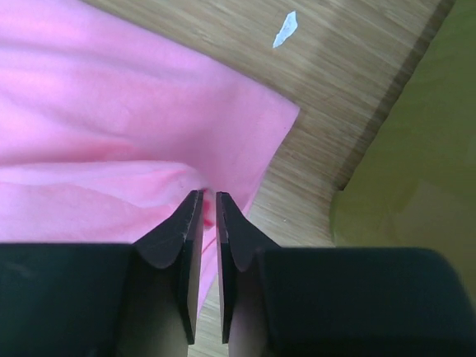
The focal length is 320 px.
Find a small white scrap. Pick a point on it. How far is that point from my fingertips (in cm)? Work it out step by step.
Where the fingertips would meet: at (207, 198), depth: about 14.9 cm
Small white scrap: at (290, 25), depth: about 23.4 cm
Forward = object depth - fingertip depth = 23.4 - 14.9 = 8.5 cm
Right of the fingertips: about 5.9 cm
Down from the fingertips: about -11.5 cm
Straight-line distance = sqrt(forward^2 + right^2 + down^2) = sqrt(8.5^2 + 5.9^2 + (-11.5)^2) = 15.5 cm
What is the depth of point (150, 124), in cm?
23.3
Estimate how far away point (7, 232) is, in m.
0.233
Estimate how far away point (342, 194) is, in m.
0.234
